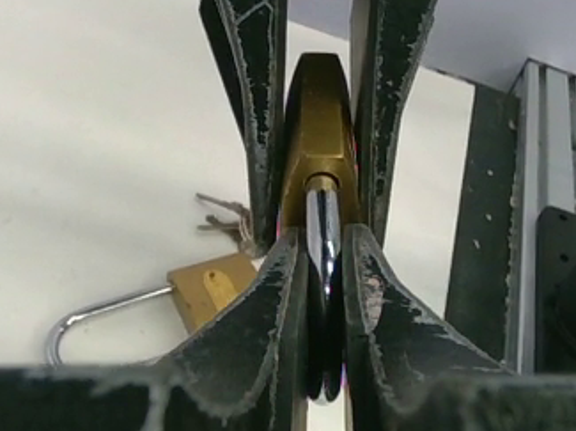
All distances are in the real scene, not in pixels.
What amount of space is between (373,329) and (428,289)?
34.2cm

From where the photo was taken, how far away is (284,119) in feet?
0.49

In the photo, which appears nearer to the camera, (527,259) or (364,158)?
(364,158)

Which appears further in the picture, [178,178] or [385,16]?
[178,178]

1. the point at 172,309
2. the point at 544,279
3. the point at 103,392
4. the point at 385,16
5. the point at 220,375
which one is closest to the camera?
the point at 103,392

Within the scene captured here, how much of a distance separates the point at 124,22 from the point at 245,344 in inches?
19.87

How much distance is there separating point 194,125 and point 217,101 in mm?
32

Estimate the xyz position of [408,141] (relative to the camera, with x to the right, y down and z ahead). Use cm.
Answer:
(9.2, -5.7, 52.2)

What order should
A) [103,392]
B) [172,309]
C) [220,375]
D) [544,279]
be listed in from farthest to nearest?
[544,279]
[172,309]
[220,375]
[103,392]

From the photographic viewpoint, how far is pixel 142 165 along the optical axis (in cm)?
44.5

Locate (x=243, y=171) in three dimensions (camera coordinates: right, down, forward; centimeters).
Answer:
(-2.9, -3.0, 46.0)

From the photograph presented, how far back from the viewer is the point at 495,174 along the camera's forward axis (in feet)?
1.76

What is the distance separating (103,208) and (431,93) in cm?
29.3

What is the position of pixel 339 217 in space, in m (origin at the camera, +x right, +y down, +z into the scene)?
(0.010, 0.000, 0.137)

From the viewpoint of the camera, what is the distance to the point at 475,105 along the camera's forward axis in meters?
0.60

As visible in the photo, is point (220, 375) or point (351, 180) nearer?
point (220, 375)

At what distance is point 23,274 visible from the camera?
1.234 ft

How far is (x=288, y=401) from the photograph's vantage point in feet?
0.29

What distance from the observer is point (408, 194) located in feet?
1.57

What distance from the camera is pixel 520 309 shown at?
0.43 meters

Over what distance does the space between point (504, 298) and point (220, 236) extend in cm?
19.1

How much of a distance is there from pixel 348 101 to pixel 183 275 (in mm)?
243

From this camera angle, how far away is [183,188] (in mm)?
439
